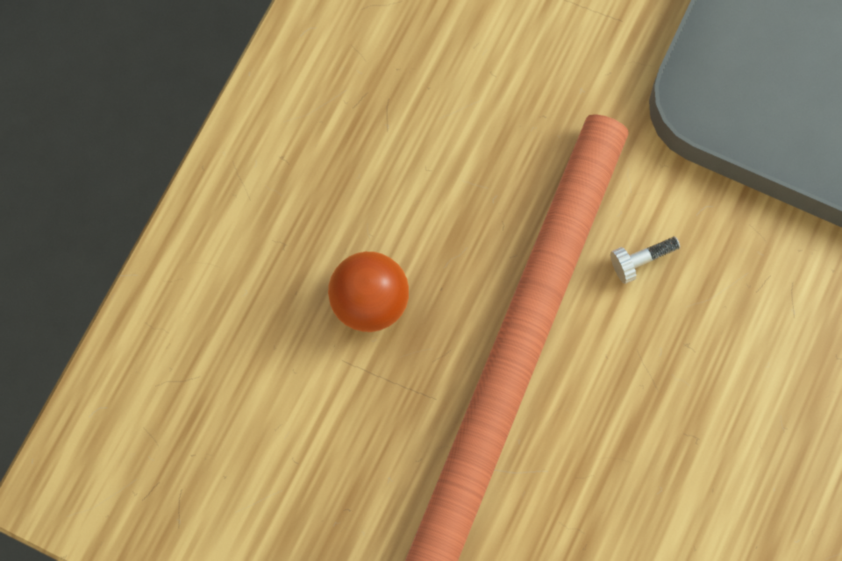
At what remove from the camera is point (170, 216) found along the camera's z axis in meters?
0.85

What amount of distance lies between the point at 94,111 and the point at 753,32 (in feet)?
3.43

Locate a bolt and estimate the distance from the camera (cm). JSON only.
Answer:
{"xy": [639, 258], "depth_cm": 83.6}

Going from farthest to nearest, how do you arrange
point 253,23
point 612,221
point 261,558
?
point 253,23
point 612,221
point 261,558

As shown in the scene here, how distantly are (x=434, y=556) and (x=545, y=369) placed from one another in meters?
0.12

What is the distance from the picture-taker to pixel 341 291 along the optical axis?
80.5 cm

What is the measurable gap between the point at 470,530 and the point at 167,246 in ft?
0.74

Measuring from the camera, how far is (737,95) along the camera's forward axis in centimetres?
87.4

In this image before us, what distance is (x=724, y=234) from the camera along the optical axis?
854mm

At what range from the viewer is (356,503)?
0.81 meters

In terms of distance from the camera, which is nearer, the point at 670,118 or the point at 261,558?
the point at 261,558

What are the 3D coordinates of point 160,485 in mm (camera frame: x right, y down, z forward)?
(-136, 107, 814)

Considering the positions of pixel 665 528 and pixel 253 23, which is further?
pixel 253 23

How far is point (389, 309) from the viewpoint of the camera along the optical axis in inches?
31.73

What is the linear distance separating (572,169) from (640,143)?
53mm

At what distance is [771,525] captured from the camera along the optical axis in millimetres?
810

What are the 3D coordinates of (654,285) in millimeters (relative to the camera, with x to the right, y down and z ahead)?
(127, 3, 846)

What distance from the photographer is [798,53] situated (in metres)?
0.88
